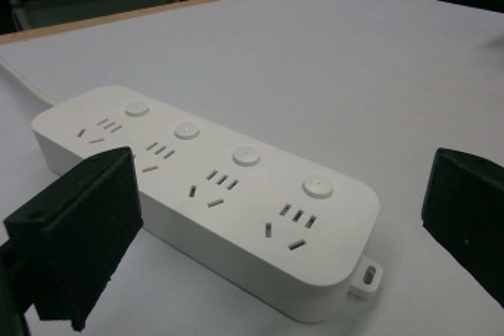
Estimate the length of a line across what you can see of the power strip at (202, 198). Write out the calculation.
Physical span ≈ 20.4 cm
Endpoints: (34, 130), (381, 272)
Span in pixels = sqrt((381 - 34)^2 + (272 - 130)^2) = 375 px
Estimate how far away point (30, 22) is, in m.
1.412
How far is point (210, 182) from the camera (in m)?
0.159
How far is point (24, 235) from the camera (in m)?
0.059
